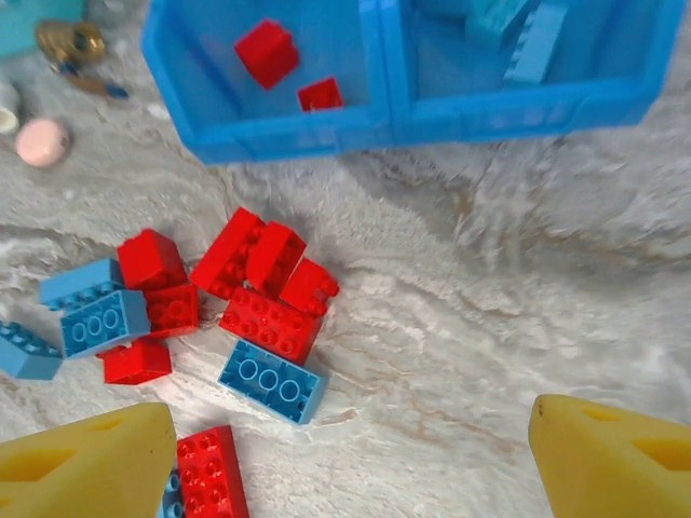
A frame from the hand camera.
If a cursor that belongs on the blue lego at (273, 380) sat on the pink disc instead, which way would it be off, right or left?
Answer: left
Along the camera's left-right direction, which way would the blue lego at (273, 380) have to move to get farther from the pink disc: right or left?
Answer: right
